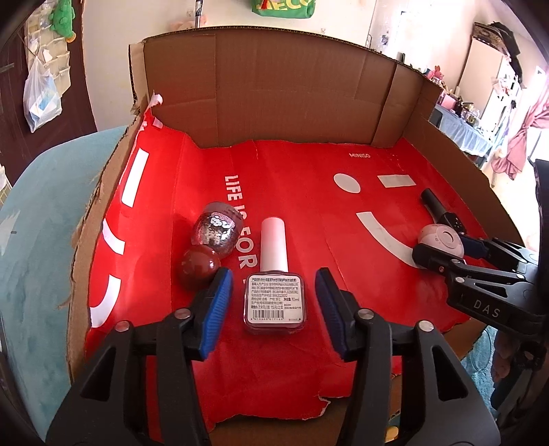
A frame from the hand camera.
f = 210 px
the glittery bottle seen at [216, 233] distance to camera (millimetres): 126
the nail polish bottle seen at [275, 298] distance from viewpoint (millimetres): 108
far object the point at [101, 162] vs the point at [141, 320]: point at [101, 162]
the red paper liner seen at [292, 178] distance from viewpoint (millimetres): 201
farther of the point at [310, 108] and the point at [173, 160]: point at [310, 108]
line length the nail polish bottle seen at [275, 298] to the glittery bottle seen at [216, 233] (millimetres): 52
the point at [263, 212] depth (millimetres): 171
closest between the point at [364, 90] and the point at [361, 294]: point at [361, 294]
